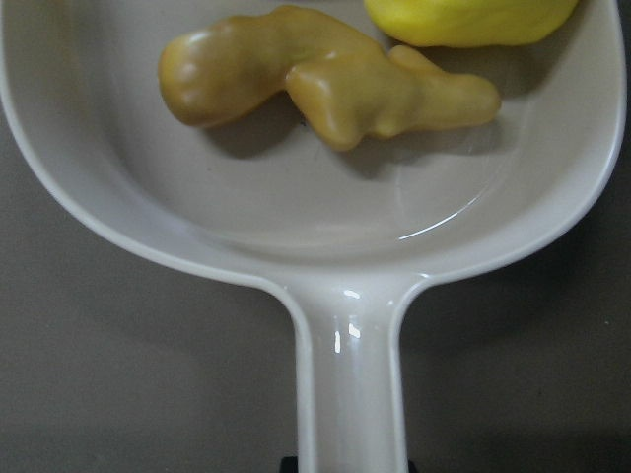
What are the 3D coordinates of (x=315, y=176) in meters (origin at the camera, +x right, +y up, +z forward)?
(0.000, 0.028, 0.207)

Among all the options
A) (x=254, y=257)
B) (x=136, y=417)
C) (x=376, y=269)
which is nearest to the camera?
(x=376, y=269)

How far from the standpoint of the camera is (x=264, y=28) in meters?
0.17

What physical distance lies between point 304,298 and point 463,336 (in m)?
0.11

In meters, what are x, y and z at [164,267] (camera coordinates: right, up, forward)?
(-0.067, -0.013, 0.202)

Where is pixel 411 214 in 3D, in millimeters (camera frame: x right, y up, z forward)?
(43, 11, 207)

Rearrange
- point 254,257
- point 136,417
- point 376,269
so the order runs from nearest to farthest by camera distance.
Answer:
point 376,269
point 254,257
point 136,417

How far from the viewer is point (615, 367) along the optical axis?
0.748 feet

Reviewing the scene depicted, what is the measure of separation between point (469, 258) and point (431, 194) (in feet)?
0.17

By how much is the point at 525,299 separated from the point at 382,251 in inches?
3.24

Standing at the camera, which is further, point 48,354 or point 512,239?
point 48,354

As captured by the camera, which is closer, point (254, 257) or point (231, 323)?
point (254, 257)

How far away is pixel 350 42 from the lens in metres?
0.18

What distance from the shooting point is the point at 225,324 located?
206 millimetres

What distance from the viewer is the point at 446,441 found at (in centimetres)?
21.9

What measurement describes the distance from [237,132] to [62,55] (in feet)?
0.25

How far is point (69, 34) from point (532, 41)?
193 mm

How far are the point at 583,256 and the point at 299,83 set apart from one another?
6.36 inches

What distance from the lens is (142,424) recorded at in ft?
0.67

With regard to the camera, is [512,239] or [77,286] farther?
[77,286]

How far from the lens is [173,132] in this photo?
7.64 inches

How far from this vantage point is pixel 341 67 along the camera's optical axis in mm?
173

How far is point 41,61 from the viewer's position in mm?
175
